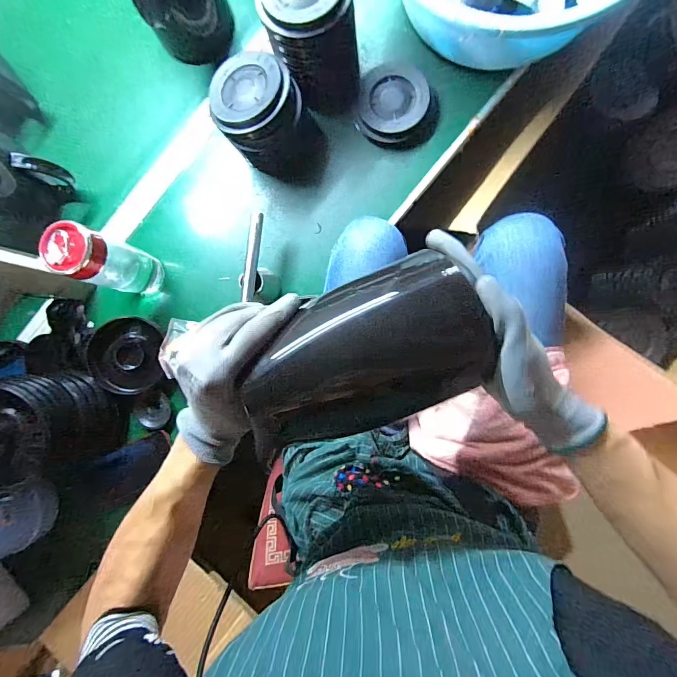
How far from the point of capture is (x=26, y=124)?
2.022ft

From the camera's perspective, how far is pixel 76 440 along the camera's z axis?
56.5 centimetres

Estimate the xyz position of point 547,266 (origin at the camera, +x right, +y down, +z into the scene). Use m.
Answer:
(0.242, -0.083, 0.429)

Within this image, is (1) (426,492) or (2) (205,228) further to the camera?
(2) (205,228)

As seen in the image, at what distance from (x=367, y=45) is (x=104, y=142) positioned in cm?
50.3

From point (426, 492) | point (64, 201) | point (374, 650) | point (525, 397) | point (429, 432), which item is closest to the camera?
point (374, 650)

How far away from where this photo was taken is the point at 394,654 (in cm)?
22.5

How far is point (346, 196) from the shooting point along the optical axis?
0.619 metres

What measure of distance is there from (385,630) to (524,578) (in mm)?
117

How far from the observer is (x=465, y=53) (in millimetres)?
509

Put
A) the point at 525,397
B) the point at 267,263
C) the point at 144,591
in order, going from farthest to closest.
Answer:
the point at 267,263
the point at 144,591
the point at 525,397

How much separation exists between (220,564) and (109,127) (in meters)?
0.837

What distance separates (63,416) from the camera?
0.515 meters

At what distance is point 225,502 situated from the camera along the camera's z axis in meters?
0.702

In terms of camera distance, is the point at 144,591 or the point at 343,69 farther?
the point at 343,69

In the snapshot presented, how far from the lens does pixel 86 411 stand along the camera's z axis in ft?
1.812

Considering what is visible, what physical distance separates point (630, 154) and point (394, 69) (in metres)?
0.463

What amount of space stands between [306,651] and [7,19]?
99.1 centimetres

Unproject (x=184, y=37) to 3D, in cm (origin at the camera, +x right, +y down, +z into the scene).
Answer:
(-24.2, -47.2, 58.4)

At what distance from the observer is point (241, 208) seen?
0.692 m

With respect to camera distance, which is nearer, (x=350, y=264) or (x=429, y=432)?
(x=350, y=264)

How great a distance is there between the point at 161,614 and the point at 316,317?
1.075 feet

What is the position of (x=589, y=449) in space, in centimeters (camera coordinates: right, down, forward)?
(20.0, 8.9, 29.6)
